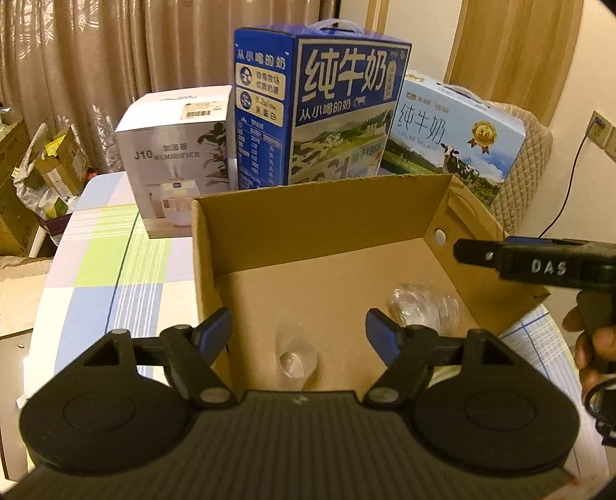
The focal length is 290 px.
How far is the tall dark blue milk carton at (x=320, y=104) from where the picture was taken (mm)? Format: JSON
{"answer_mm": 264}

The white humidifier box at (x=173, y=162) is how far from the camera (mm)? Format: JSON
{"answer_mm": 304}

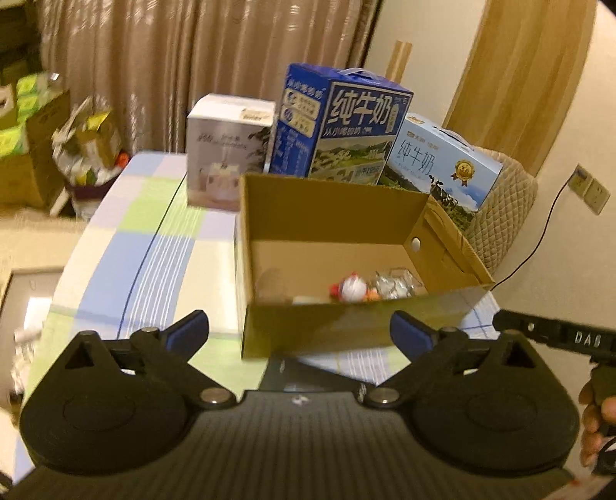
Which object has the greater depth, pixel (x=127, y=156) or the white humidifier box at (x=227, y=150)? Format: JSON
{"answer": "pixel (x=127, y=156)"}

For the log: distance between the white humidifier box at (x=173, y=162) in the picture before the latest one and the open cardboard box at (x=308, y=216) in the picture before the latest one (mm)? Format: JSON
{"answer_mm": 172}

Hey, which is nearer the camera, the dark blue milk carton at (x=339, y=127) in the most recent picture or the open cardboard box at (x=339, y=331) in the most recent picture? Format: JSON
{"answer": "open cardboard box"}

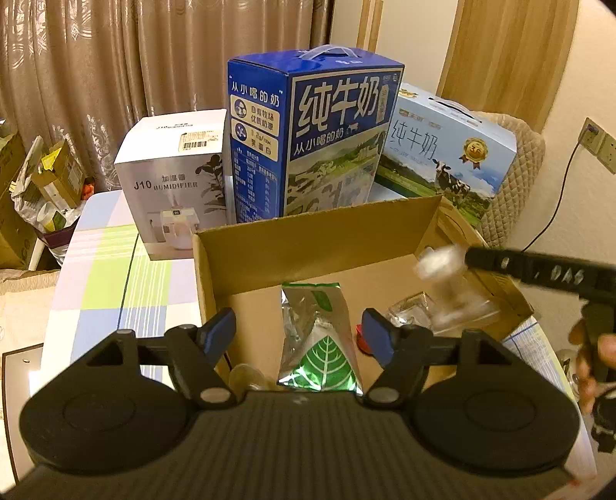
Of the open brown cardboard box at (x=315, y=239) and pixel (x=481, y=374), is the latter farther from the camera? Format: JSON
{"answer": false}

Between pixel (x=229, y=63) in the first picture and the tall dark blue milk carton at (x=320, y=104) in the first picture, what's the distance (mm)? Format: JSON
{"answer_mm": 1132}

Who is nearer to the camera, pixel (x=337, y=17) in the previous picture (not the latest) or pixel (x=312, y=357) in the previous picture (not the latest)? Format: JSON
{"answer": "pixel (x=312, y=357) in the previous picture (not the latest)"}

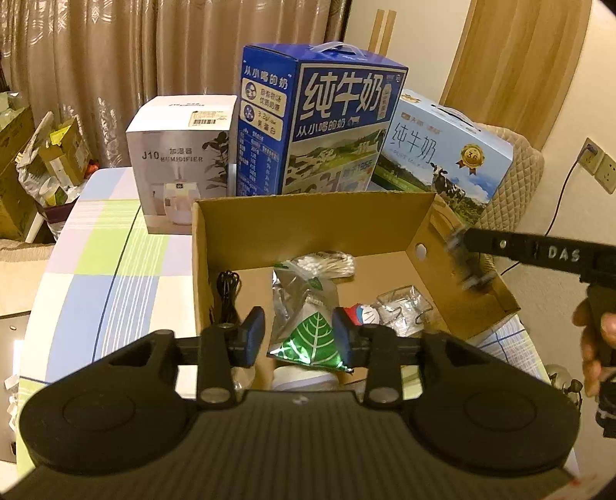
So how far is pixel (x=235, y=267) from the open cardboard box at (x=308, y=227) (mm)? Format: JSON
{"answer_mm": 115}

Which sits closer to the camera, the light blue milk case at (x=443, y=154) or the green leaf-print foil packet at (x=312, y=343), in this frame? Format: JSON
{"answer": "green leaf-print foil packet"}

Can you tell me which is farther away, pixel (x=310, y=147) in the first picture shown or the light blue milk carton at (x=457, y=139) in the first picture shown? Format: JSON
{"answer": "light blue milk carton at (x=457, y=139) in the first picture shown"}

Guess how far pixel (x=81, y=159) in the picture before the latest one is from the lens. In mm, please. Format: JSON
{"answer_mm": 1152}

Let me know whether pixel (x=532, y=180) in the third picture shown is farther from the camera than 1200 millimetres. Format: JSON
{"answer": false}

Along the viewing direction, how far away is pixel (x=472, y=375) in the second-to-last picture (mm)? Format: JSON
{"answer_mm": 60}

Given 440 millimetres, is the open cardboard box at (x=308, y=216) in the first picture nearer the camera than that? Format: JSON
{"answer": true}

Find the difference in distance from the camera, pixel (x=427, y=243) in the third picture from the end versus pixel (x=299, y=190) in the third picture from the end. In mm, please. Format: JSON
{"answer_mm": 66}

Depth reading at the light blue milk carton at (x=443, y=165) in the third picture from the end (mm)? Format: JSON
{"answer_mm": 565}

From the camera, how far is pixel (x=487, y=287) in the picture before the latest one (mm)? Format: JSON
{"answer_mm": 310}

